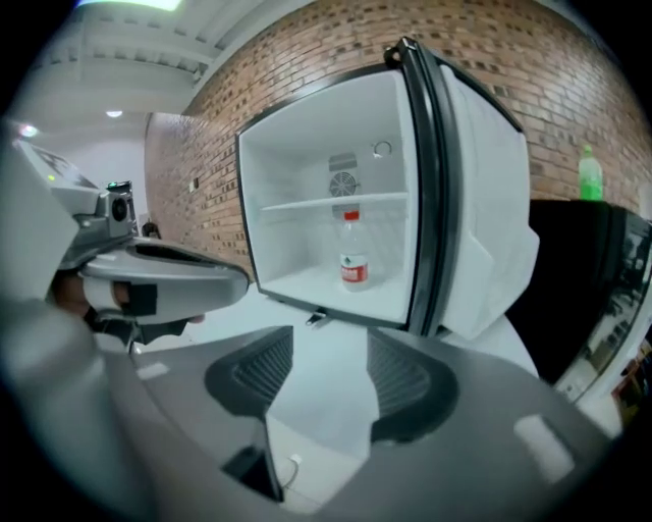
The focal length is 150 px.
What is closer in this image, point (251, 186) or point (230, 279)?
point (230, 279)

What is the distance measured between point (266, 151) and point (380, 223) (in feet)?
1.263

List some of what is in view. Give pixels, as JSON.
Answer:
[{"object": "green bottle", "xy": [589, 172]}]

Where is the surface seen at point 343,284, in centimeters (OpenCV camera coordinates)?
(3.7, 7.3, 36.0)

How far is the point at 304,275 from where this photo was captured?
1.512 feet

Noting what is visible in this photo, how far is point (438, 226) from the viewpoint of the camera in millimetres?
154

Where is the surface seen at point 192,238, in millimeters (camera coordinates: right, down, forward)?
(-1708, -205, 1558)

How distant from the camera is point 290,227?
492mm

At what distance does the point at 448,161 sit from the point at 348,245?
0.742ft

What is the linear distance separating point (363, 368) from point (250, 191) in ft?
1.505

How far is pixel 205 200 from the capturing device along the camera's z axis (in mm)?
1164

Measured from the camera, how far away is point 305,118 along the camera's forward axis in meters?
0.266

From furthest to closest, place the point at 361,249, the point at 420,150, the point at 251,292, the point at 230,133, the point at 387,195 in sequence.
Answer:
the point at 230,133, the point at 251,292, the point at 361,249, the point at 387,195, the point at 420,150

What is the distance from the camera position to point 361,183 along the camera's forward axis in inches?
15.98

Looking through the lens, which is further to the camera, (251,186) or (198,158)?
(198,158)

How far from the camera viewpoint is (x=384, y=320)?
0.880 feet

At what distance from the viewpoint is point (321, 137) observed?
1.164ft

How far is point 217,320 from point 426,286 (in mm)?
506
